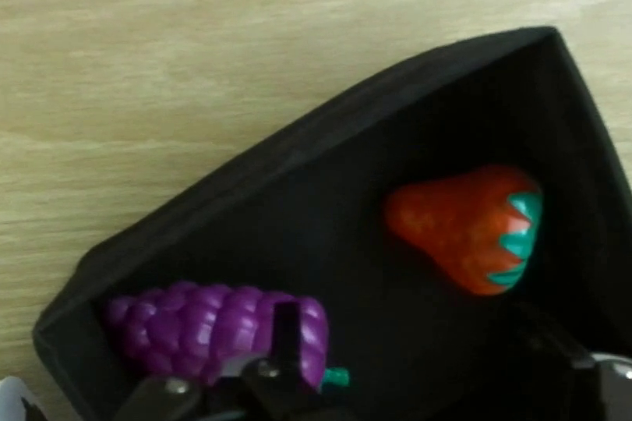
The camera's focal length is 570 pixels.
| breadth of the red strawberry (m) | 0.042 |
| the red strawberry z-depth (m) | 0.187 |
| the box z distance from camera (m) | 0.154 |
